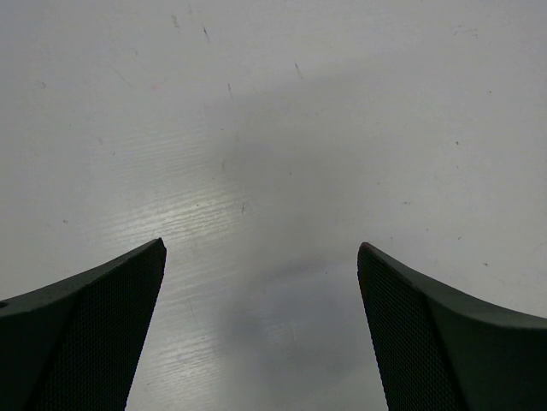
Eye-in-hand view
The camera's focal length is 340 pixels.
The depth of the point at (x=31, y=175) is 264 mm.
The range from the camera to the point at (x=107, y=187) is 269 mm.
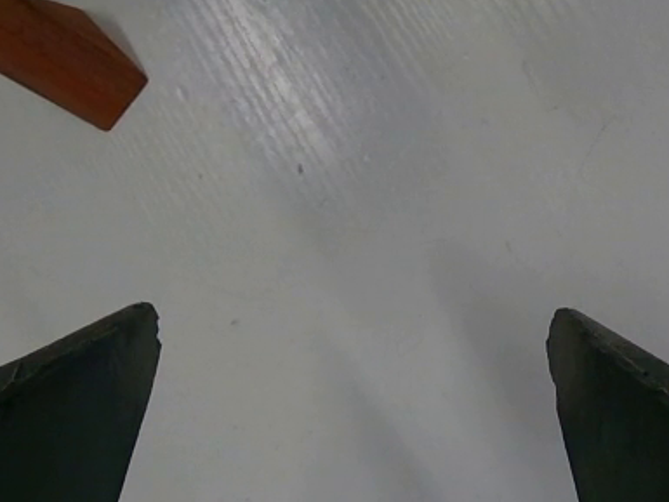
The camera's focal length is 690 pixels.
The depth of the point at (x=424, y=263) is 249 mm.
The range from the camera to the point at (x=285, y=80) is 254 mm.
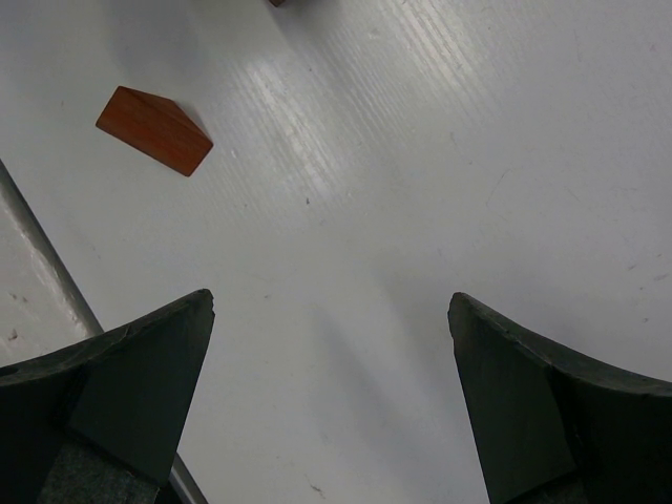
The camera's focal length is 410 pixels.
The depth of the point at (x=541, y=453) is 79 mm.
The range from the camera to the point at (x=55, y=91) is 286 mm.
